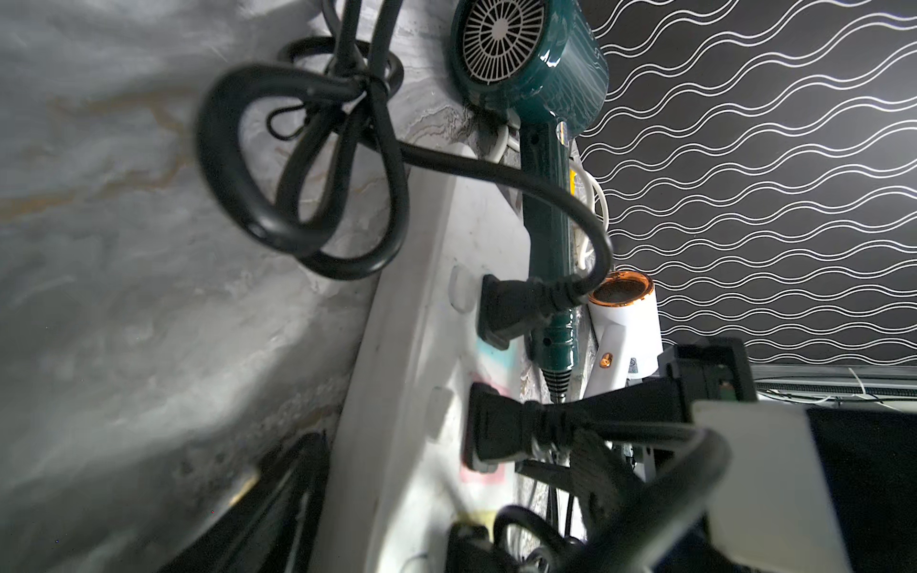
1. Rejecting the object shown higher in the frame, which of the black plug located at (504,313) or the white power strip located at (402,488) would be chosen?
the white power strip
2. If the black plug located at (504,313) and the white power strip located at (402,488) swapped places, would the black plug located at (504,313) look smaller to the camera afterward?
no
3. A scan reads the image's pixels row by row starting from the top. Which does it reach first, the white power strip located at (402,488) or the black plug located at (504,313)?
the black plug
